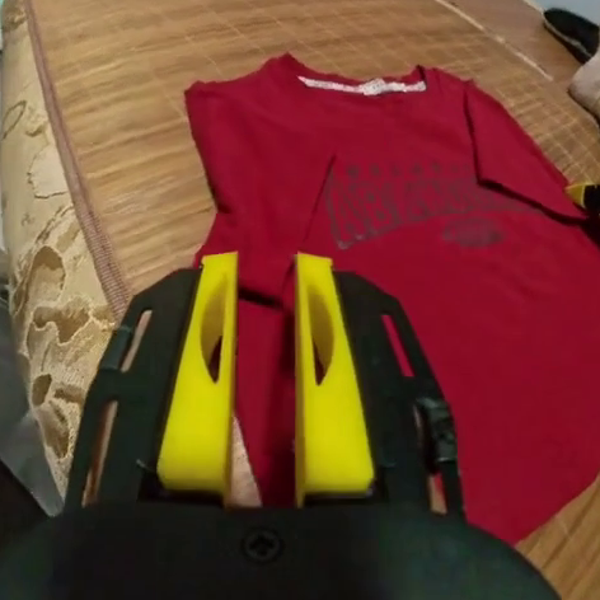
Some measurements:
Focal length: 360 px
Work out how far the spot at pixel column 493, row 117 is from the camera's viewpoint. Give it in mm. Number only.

395

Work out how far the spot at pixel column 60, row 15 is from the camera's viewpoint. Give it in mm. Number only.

370

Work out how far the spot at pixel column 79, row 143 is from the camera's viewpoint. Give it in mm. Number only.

265

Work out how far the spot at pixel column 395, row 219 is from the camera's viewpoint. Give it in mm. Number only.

292

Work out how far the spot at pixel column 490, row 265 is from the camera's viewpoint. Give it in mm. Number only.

290

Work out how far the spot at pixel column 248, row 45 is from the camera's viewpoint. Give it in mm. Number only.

380

